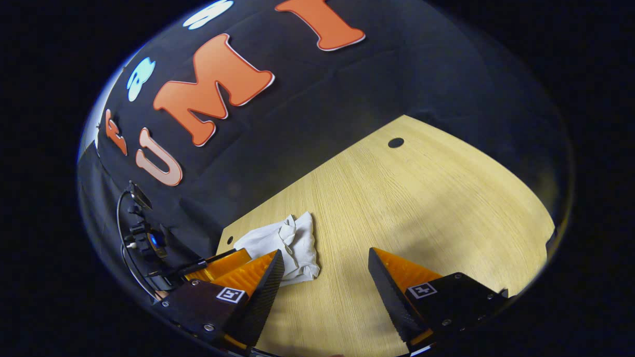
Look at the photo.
estimated depth of the surface at <389, 267>: 9.6 cm
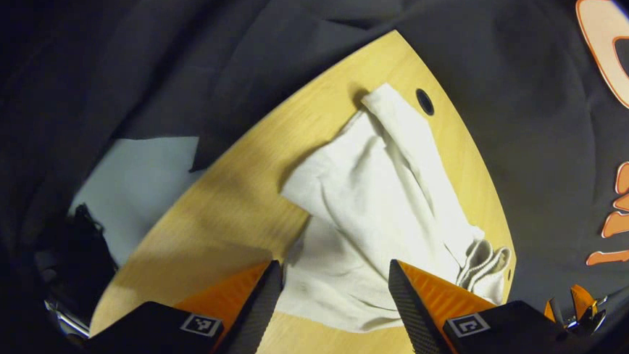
estimated depth of the surface at <415, 70>: 36.5 cm
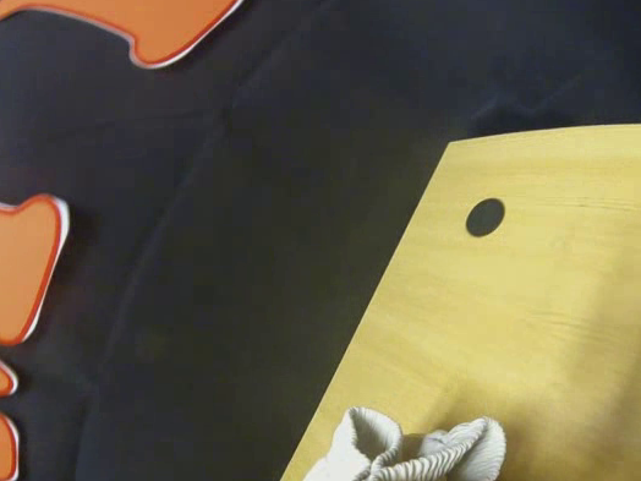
estimated depth of the surface at <399, 283>: 46.2 cm
